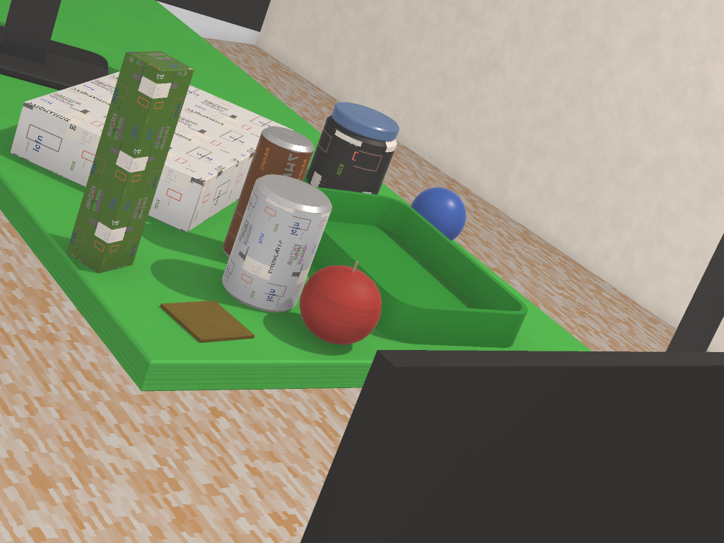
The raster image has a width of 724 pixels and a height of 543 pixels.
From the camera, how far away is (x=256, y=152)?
1.295 meters

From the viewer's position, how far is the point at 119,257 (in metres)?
1.211

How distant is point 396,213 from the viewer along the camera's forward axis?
61.08 inches

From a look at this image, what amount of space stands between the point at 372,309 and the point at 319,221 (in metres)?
0.093

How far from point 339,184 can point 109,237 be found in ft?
1.476

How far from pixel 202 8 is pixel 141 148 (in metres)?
0.571

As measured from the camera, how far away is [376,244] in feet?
4.933

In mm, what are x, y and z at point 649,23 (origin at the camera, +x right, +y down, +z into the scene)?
(921, -794, 4329)

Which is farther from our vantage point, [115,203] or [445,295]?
[445,295]

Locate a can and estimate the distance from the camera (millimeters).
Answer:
(276, 243), 1216 millimeters

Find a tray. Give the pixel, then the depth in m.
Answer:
[418, 274], 1.463 m

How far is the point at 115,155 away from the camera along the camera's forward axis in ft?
3.819

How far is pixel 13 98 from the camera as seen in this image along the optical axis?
5.017 ft

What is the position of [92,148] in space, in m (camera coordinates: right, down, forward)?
(-0.269, -0.123, 1.351)

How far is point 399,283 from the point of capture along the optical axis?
1.419 m

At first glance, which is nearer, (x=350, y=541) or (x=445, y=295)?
(x=350, y=541)

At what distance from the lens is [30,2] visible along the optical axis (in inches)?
63.50

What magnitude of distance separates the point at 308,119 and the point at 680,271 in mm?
1499

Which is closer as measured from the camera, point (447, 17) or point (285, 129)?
point (285, 129)
